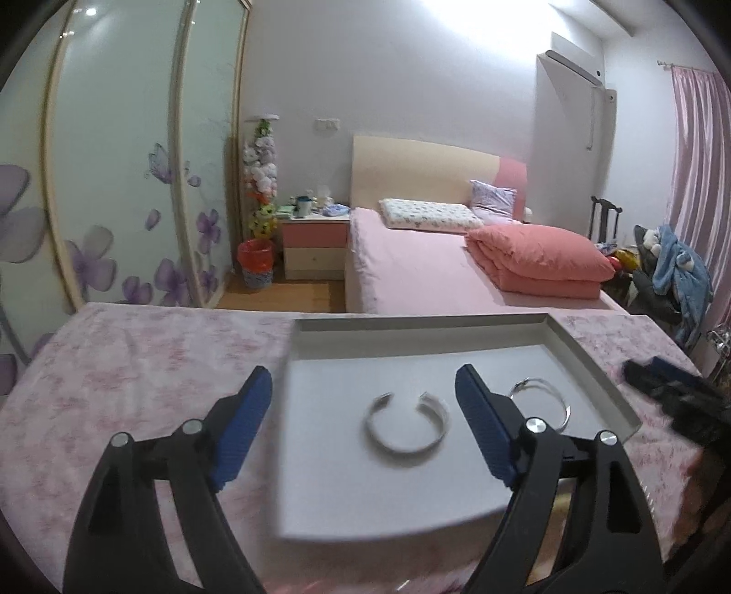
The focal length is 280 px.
**Question:** depth from camera for the bed at (411,269)
(1) 73 cm (2) 44 cm (3) 122 cm (4) 26 cm
**Answer:** 3

**Question:** farther from camera: the open cuff at (407,426) or the spot at (493,111)?
(1) the open cuff at (407,426) (2) the spot at (493,111)
**Answer:** 2

**Question:** The spot at (503,181) — depth?
(1) 822 cm (2) 96 cm (3) 196 cm (4) 401 cm
**Answer:** 3

**Question:** Compare the depth of the nightstand at (315,241) and the folded pink quilt at (539,260). Which is farther?
(1) the folded pink quilt (2) the nightstand
**Answer:** 2

**Question:** Of the spot at (515,197) and the spot at (161,137), is the latter farther from the camera?
(1) Yes (2) No
**Answer:** 2

**Question:** The spot at (290,259) vs the spot at (401,378): is the first one farther from the camera?
(1) Yes (2) No
**Answer:** 1

**Question:** Quick one: depth of the spot at (452,101)?
(1) 87 cm (2) 171 cm (3) 333 cm
**Answer:** 2

